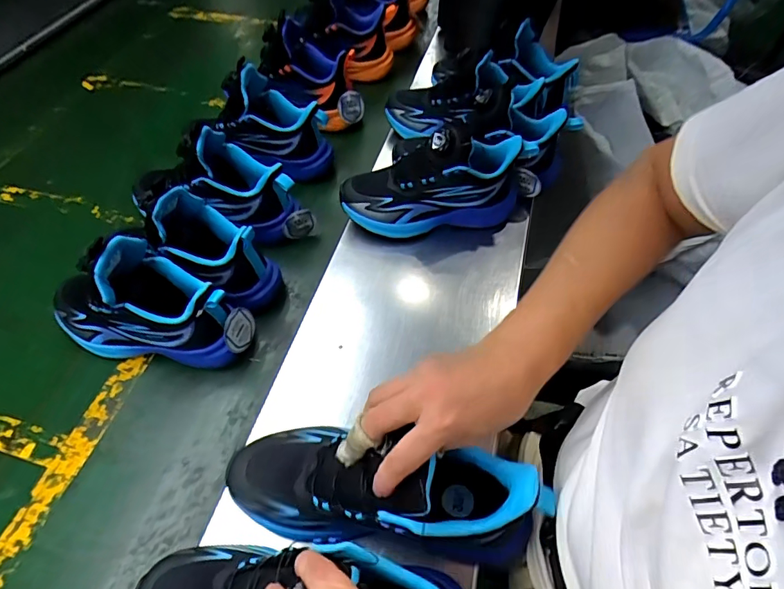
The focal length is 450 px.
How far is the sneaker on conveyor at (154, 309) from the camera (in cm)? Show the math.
Edge pixels: (81, 271), (224, 367)
Actual size ≈ 18.2 cm
Apparent size = √((224 − 81)² + (367 − 271)²) = 172 px
Distance = focal length × actual size ÷ apparent size = 450 × 18.2 ÷ 172 = 47.6 cm
